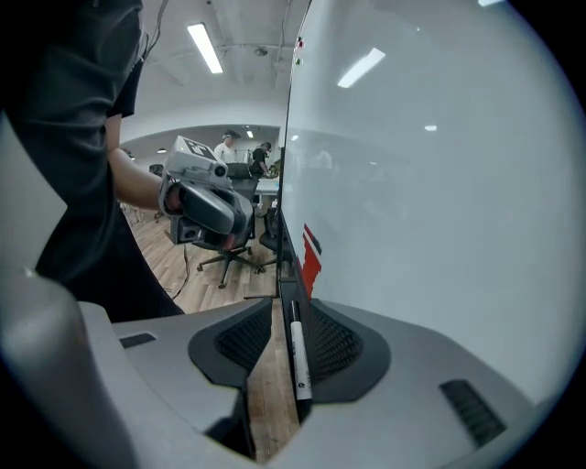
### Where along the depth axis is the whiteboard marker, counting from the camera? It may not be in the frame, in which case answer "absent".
5.6 inches or so.

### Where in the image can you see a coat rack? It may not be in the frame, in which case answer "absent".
absent

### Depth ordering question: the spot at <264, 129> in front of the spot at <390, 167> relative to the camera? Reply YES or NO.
NO

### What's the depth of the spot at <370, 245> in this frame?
The depth is 3.8 inches.

